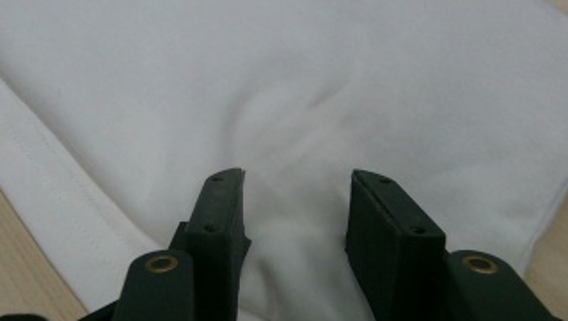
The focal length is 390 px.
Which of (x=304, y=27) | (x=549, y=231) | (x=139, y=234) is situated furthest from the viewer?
(x=304, y=27)

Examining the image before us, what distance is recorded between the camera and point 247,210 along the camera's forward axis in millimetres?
99

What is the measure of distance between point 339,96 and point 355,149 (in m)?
0.02

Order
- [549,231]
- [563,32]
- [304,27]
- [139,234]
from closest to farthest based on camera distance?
[139,234], [549,231], [304,27], [563,32]

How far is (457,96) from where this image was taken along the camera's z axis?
0.478ft

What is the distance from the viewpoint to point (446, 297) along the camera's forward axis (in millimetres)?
66

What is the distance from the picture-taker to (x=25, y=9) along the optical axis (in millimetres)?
144

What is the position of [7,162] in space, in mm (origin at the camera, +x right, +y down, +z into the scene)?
(-78, 0, 103)

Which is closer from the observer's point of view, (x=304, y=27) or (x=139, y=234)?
(x=139, y=234)

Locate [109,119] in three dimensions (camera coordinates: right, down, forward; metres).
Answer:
(-0.053, -0.012, 0.115)

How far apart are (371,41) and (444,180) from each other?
0.209 feet

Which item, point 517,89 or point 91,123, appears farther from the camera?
point 517,89

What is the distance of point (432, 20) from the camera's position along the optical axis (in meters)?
0.16

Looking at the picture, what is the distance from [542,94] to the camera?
0.15 meters

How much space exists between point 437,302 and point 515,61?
0.13 metres

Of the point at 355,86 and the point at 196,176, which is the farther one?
the point at 355,86

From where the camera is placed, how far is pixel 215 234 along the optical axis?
0.231 ft

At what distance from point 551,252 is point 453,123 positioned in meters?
0.05

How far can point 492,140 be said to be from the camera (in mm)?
138

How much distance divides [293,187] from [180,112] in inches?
1.74

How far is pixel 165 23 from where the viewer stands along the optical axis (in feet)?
0.48

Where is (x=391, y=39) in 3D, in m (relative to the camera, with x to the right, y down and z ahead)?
(0.041, -0.047, 0.153)

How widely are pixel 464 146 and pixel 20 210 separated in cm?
14.3
